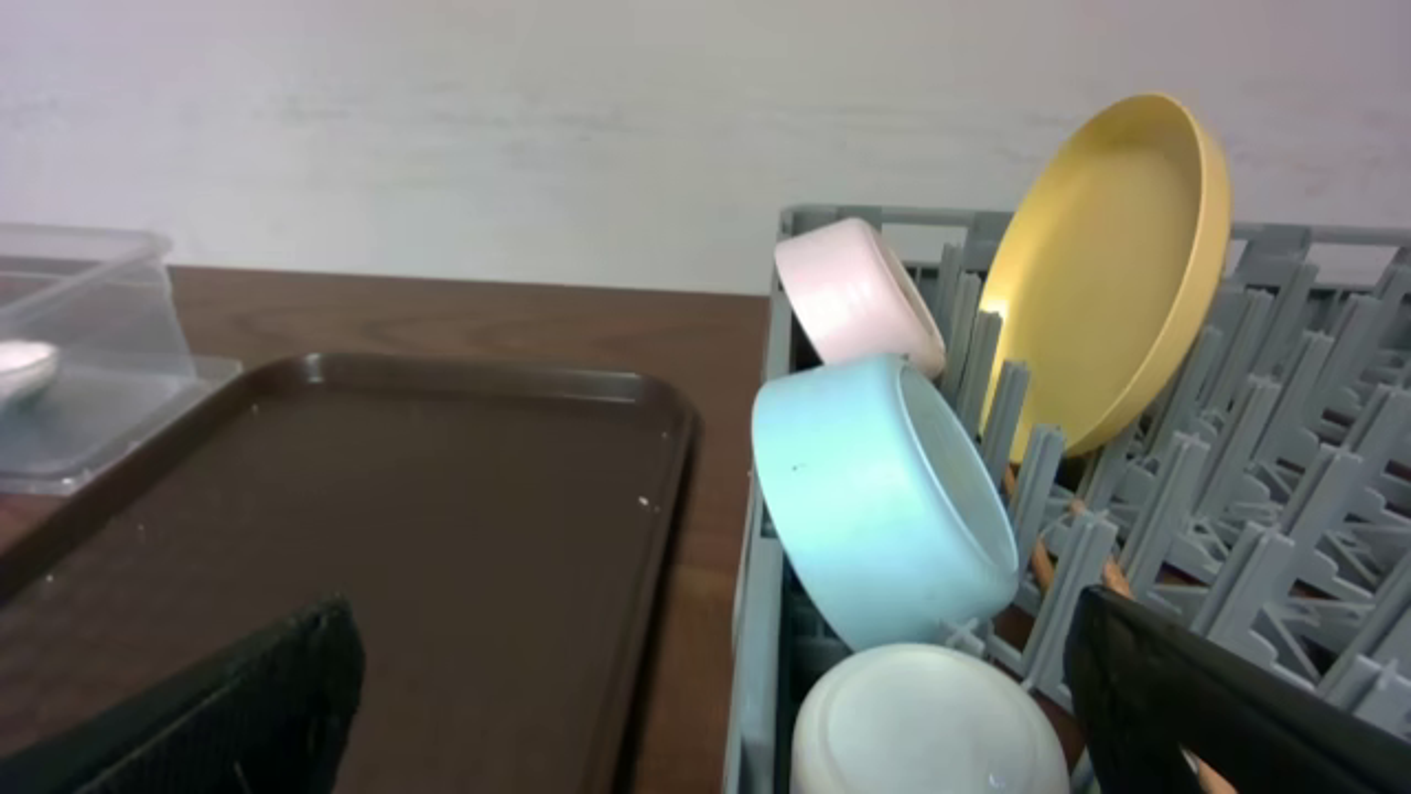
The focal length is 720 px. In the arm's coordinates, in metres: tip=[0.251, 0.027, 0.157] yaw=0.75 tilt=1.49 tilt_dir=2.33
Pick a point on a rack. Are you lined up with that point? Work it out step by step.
Rack: at (757, 695)
Spot straight below the gripper: below the image
Offset right in the image ≈ 0.012 m
Offset up in the image ≈ 0.045 m
Image right, in the arm's axes = (cos(yaw), sin(yaw)) = (cos(0.75), sin(0.75)) = (0.732, 0.682)
Image up, in the arm's axes = (-sin(yaw), cos(yaw)) = (-0.682, 0.732)
Move = offset right * image right + offset up * image up = 0.012 * (0.732, 0.682) + 0.045 * (-0.682, 0.732) = (-0.022, 0.041) m
Target = tip + move = (0.251, 0.027) + (-0.022, 0.041) = (0.229, 0.068) m
Distance to move = sqrt((-0.022)^2 + 0.041^2) = 0.047 m
Lined up (within 0.02 m)? 0.047 >= 0.02, so no
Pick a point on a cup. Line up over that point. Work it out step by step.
Cup: at (916, 728)
Spot straight below the gripper: below the image
Offset right in the image ≈ 0.046 m
Offset up in the image ≈ 0.033 m
Image right, in the arm's axes = (cos(yaw), sin(yaw)) = (cos(0.75), sin(0.75)) = (0.732, 0.682)
Image up, in the arm's axes = (-sin(yaw), cos(yaw)) = (-0.682, 0.732)
Move = offset right * image right + offset up * image up = 0.046 * (0.732, 0.682) + 0.033 * (-0.682, 0.732) = (0.011, 0.056) m
Target = tip + move = (0.251, 0.027) + (0.011, 0.056) = (0.262, 0.083) m
Distance to move = sqrt(0.011^2 + 0.056^2) = 0.057 m
Lined up to begin with (within 0.02 m)? 0.057 >= 0.02, so no
